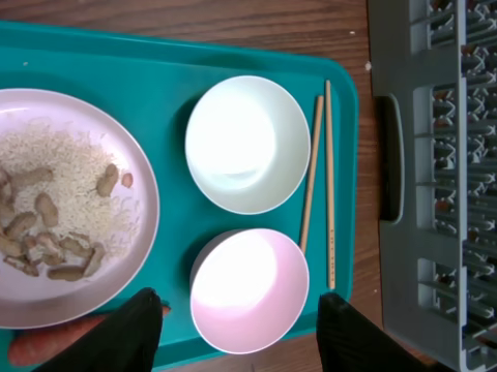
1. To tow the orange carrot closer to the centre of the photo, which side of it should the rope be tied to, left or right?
Right
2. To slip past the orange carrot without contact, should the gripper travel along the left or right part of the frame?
Right
